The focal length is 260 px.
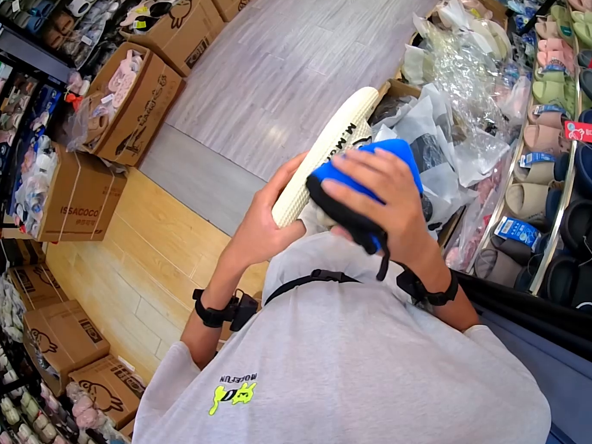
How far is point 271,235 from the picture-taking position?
1.068ft

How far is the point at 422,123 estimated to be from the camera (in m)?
0.685

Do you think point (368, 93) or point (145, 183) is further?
point (145, 183)

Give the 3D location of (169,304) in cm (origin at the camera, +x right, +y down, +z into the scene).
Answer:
(-90.6, 58.7, 166.8)

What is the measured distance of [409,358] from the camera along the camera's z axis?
0.254 m

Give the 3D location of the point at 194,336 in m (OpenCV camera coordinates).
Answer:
(-0.167, 0.186, 0.379)

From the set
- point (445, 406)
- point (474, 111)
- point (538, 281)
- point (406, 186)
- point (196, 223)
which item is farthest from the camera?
point (196, 223)

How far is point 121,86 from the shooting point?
1272mm

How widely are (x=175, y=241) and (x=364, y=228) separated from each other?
1.670 m

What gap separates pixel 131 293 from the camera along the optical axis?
173.5cm

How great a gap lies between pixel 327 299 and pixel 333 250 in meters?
0.204

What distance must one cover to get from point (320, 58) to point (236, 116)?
0.738 m

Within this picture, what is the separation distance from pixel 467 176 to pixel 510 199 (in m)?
0.163

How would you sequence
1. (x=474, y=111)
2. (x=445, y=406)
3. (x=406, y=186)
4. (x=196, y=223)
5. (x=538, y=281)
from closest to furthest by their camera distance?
(x=445, y=406)
(x=406, y=186)
(x=538, y=281)
(x=474, y=111)
(x=196, y=223)

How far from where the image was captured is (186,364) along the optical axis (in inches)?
13.47

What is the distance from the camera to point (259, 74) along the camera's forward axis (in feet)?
5.477

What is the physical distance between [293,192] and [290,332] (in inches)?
6.77

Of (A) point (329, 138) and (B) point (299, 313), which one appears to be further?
(B) point (299, 313)

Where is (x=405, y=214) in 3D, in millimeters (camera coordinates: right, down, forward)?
(115, -8, 263)

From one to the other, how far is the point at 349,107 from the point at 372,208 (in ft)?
0.410

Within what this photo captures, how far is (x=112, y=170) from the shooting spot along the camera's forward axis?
5.311 ft

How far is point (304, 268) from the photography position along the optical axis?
1.675 ft

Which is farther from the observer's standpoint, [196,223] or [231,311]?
[196,223]
